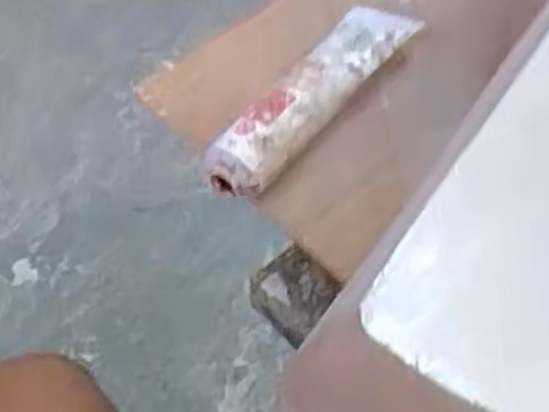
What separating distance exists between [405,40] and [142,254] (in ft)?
2.854

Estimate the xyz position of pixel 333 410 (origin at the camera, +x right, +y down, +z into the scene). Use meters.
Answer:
(0.022, 0.077, 0.317)

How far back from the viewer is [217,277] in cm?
125.8

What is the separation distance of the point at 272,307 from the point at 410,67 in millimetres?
172

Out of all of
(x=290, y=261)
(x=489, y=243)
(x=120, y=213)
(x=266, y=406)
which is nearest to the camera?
(x=489, y=243)

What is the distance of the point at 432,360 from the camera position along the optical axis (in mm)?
250

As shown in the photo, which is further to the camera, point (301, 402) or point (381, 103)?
point (381, 103)

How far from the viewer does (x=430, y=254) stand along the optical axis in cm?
26.4

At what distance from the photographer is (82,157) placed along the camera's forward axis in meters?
1.361

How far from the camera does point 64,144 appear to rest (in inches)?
54.98

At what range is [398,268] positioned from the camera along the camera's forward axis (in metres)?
0.265

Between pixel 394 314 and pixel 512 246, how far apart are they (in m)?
0.047

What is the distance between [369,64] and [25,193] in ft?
3.354

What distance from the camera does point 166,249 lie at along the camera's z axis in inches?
51.18

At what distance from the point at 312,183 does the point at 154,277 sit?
34.06 inches

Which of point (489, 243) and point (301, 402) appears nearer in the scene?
point (489, 243)

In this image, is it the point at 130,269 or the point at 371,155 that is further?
the point at 130,269

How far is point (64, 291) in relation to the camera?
1282mm

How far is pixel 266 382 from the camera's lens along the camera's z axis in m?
1.185

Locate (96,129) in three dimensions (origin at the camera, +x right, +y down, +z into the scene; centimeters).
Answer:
(-29.2, -12.5, 138.3)

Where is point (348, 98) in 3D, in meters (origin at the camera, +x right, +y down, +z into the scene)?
(0.041, -0.060, 0.468)

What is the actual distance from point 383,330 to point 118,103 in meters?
1.188

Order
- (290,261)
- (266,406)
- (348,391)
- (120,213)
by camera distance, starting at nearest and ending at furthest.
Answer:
(348,391), (290,261), (266,406), (120,213)
